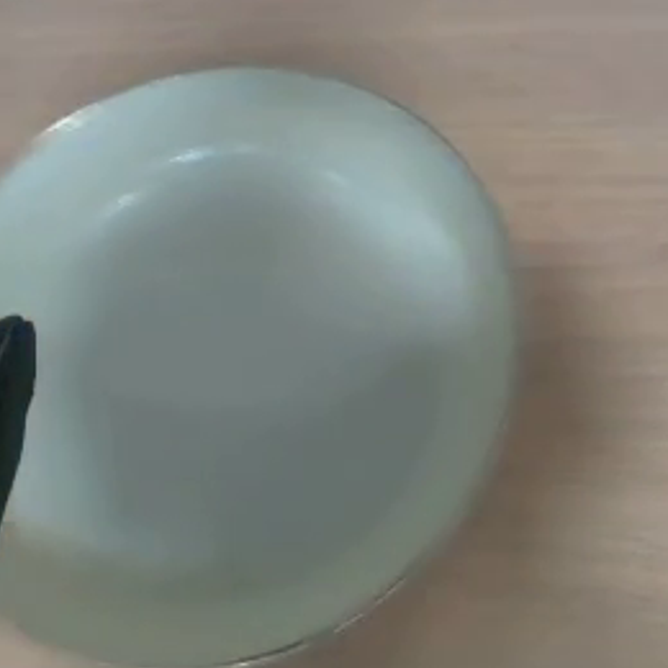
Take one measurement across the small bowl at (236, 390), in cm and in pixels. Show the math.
Actual size ≈ 12.6 cm
Edge pixels: (147, 86), (309, 638)
Size in the image = √((309 - 147)² + (638 - 86)²) = 575 px
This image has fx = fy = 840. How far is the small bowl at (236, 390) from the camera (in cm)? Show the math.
Distance from the camera = focal length · actual size / size in the image = 840 · 12.6 / 575 = 18.4 cm
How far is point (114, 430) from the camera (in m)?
0.18
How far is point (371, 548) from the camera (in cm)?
16.1
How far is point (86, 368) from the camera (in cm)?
18.8
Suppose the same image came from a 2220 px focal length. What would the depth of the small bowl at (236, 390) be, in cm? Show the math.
Distance from the camera = focal length · actual size / size in the image = 2220 · 12.6 / 575 = 48.6 cm
